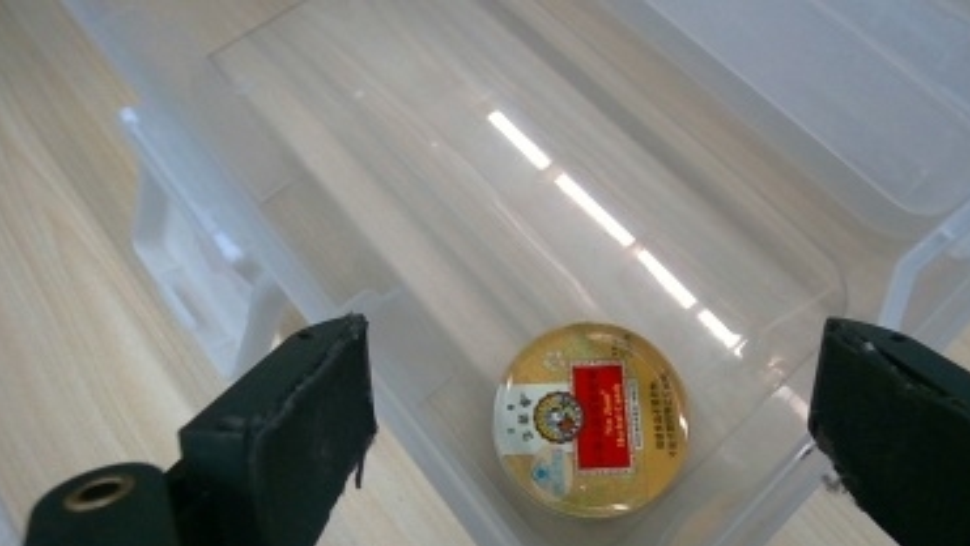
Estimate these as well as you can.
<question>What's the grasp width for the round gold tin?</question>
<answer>about 6.5 centimeters</answer>
